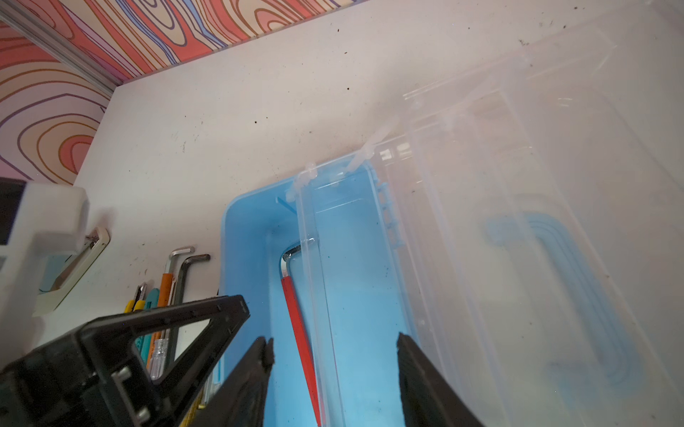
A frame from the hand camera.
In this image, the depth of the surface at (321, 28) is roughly 39.6 cm.
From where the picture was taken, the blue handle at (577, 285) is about 18.6 cm away.
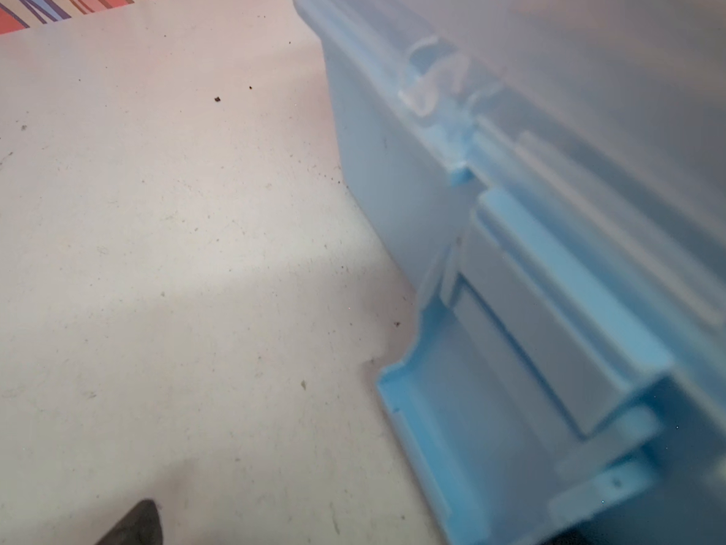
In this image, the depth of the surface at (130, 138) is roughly 21.9 cm.
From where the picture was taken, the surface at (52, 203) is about 19.1 cm away.
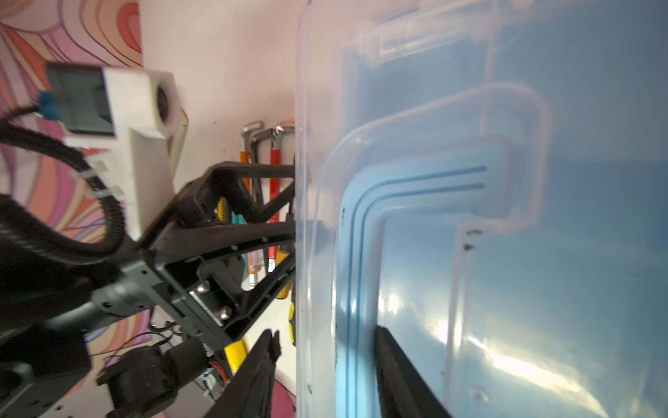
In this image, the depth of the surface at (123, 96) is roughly 11.4 cm.
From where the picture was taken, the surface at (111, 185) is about 13.0 cm away.
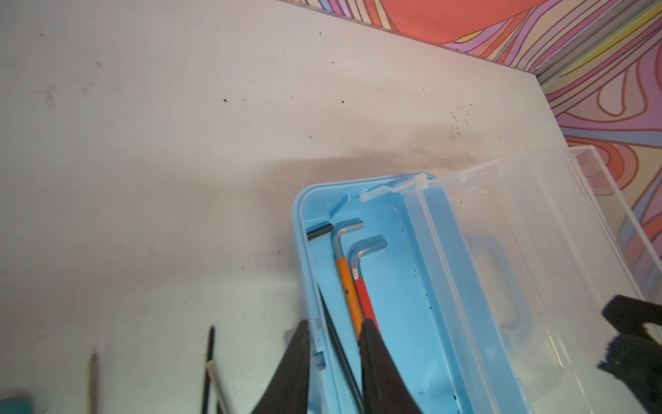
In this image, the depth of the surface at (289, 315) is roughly 21.5 cm.
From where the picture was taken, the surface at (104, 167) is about 20.7 cm away.
